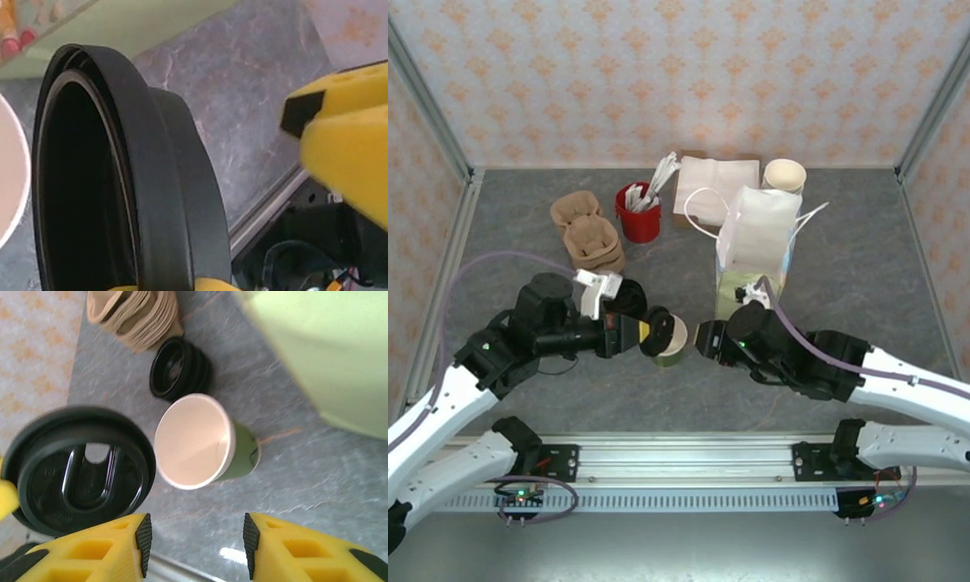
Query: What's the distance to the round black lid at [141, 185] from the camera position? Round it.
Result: 8 cm
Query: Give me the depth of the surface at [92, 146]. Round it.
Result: 15 cm
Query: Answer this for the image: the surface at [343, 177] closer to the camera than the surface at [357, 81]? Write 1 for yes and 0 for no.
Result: 1
